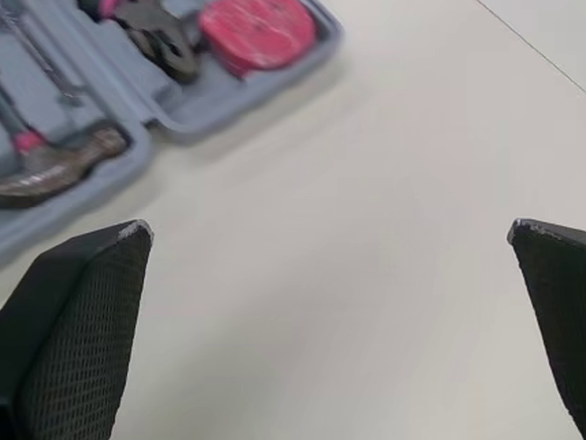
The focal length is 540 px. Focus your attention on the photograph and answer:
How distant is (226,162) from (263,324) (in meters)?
0.082

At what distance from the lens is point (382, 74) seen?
1.014 feet

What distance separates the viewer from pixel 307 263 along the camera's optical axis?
0.842 feet

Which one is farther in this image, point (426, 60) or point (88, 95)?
point (426, 60)

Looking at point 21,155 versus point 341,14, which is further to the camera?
point 341,14

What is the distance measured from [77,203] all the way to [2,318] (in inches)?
7.14

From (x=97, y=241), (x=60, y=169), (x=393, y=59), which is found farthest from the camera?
(x=393, y=59)

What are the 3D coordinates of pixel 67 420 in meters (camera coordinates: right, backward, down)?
(-0.028, -0.067, 0.024)

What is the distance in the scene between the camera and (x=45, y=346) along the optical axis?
0.203ft

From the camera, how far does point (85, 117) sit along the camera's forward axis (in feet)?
0.847

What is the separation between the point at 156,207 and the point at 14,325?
194 millimetres

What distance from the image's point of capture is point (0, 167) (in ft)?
0.797

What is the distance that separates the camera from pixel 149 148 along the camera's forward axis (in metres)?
0.249

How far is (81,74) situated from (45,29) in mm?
33

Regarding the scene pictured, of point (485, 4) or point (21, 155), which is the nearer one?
point (21, 155)

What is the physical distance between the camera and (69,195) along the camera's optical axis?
0.773 feet

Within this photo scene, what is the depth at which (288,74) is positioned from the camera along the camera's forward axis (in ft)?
0.925

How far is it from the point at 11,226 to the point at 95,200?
36mm

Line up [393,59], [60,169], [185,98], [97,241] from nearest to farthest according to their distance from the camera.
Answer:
1. [97,241]
2. [60,169]
3. [185,98]
4. [393,59]

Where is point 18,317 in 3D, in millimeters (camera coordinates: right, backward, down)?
(-33, -65, 12)

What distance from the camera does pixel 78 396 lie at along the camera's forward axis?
0.230ft

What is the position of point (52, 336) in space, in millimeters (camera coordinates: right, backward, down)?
(-28, -63, 14)

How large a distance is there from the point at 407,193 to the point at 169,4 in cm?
16.6
